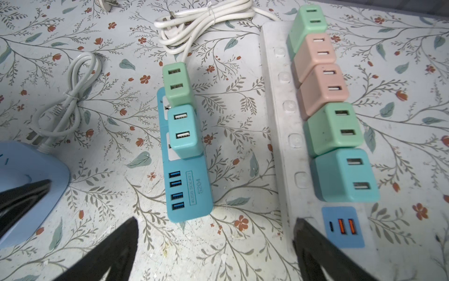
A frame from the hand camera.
Poking the white power strip @ (300,202) so it drifts toward the blue power strip @ (187,184): right or left side, as the camera sees it?
=> right
If you stuck a marker halfway between the green cube @ (332,131) and the blue power strip @ (187,184), which side of the marker would the green cube @ (332,131) be on, left or right?
=> right
